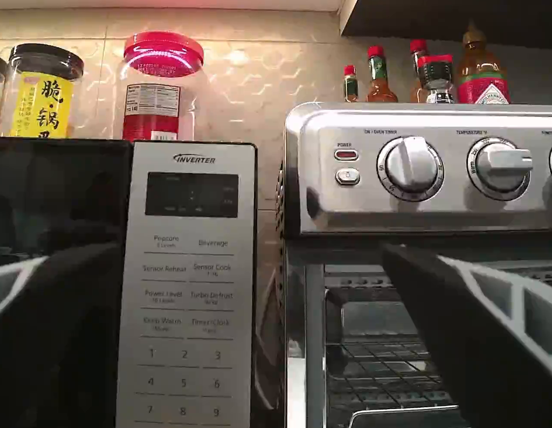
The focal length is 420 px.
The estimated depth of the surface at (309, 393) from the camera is 31 cm.
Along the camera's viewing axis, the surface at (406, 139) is 31 cm out.
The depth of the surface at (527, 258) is 33 cm.
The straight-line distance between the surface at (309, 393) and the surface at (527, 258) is 20 cm.
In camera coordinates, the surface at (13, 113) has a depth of 46 cm.
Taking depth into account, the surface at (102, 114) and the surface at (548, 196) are 64 cm apart.
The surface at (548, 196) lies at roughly 32 cm from the camera.
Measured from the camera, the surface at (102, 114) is 68 cm away.
